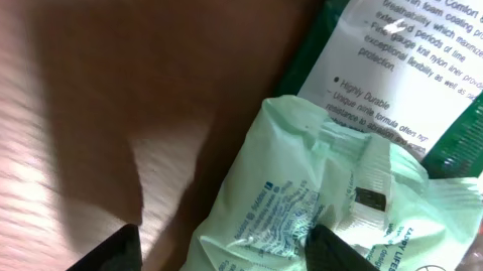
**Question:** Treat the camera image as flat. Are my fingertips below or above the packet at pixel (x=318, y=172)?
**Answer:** below

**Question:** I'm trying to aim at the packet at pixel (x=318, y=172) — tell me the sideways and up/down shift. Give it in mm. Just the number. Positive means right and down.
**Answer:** (28, -20)

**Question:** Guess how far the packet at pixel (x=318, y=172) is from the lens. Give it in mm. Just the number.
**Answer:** 92

